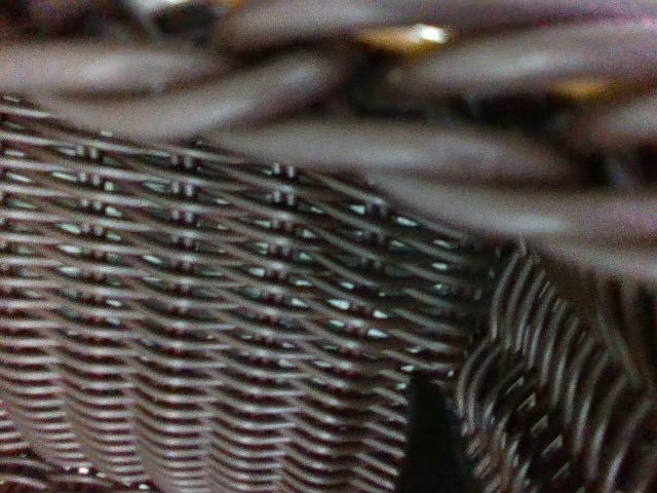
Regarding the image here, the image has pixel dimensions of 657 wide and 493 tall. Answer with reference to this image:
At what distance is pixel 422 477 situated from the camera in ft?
0.299

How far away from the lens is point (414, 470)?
3.66 inches

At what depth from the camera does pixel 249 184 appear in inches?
6.16

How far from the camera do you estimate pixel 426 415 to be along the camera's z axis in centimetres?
10.8

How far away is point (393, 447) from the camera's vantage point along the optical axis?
0.188m

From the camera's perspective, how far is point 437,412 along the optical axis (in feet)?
0.359

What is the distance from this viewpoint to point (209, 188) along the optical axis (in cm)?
16.0

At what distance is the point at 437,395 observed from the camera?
116mm

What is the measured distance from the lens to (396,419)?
0.183 metres
